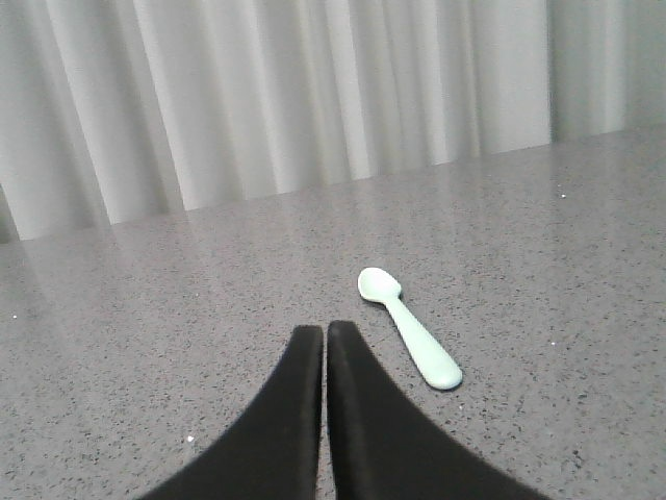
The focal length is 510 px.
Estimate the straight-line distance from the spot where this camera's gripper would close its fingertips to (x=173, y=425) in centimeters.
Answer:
24.0

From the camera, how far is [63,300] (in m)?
0.546

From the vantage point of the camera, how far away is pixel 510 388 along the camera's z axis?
0.987ft

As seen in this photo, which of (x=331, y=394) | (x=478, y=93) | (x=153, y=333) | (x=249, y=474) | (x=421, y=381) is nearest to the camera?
(x=249, y=474)

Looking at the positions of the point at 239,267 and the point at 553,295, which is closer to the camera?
the point at 553,295

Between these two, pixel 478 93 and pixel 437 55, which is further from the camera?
pixel 478 93

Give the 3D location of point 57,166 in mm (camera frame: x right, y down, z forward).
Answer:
(-412, -100, 818)

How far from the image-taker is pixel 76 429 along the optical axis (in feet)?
1.103

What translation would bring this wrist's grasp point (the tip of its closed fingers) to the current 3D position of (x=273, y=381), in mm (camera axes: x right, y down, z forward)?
(-8, -4, -30)

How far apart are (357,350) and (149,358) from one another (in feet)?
1.118

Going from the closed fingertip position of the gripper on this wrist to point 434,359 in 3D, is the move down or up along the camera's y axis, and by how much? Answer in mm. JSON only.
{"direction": "down", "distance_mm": 52}

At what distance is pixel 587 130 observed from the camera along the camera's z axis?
0.827 m

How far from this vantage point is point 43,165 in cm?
80.6

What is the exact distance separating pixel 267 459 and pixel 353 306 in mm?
359

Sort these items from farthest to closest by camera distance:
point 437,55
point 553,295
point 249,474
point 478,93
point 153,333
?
point 478,93 → point 437,55 → point 153,333 → point 553,295 → point 249,474

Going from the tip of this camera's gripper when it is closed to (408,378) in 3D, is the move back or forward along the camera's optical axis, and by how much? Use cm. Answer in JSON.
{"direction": "forward", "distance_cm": 20.4}

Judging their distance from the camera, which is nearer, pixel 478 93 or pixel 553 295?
pixel 553 295

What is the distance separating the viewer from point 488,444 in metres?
0.265

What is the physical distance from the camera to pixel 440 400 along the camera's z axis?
30.0cm

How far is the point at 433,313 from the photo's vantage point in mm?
393

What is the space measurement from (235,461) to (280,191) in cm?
74.9

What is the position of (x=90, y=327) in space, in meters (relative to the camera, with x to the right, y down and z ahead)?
(-0.210, 0.089, 0.475)

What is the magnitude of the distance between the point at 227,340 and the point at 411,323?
0.146 meters

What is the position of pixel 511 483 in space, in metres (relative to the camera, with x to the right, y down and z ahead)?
(0.022, 0.030, 0.061)

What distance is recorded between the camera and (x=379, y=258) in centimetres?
50.6

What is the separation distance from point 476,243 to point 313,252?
0.166 meters

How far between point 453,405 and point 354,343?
0.216 metres
